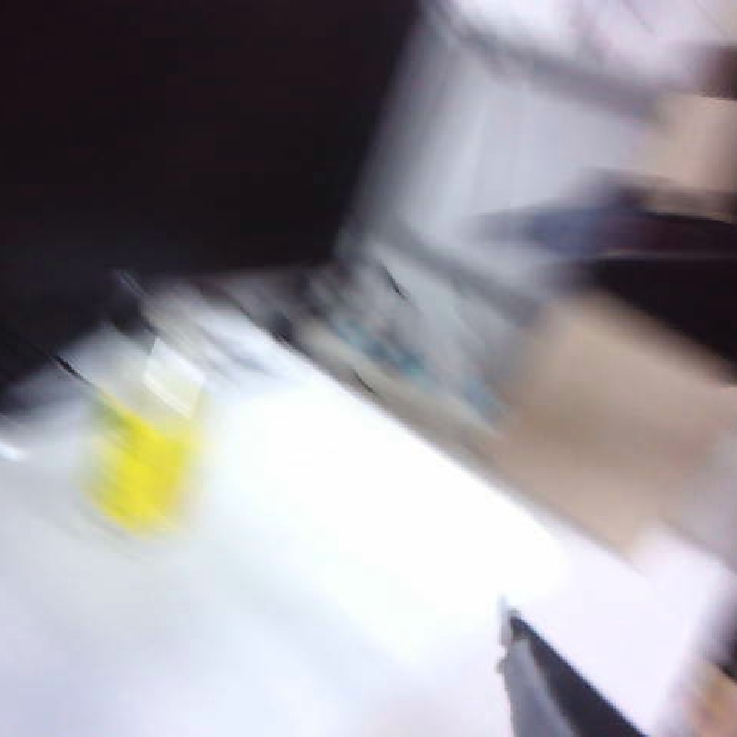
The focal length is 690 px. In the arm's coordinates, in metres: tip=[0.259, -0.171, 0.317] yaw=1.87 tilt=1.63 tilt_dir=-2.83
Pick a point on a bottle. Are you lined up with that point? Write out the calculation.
Bottle: at (146, 462)
Where the gripper would land if lowered straight down: below the picture
Offset right in the picture ≈ -0.041 m
Offset up in the picture ≈ 0.274 m
Picture right, in the arm's axes = (cos(yaw), sin(yaw)) = (cos(1.87), sin(1.87)) = (-0.295, 0.956)
Picture up, in the arm's axes = (-sin(yaw), cos(yaw)) = (-0.956, -0.295)
Move = offset right * picture right + offset up * picture up = -0.041 * (-0.295, 0.956) + 0.274 * (-0.956, -0.295) = (-0.250, -0.120) m
Goal = tip + move = (0.259, -0.171) + (-0.250, -0.120) = (0.009, -0.291) m
Distance to move = sqrt((-0.250)^2 + (-0.120)^2) = 0.277 m
Lined up (within 0.02 m)? 0.277 >= 0.02, so no
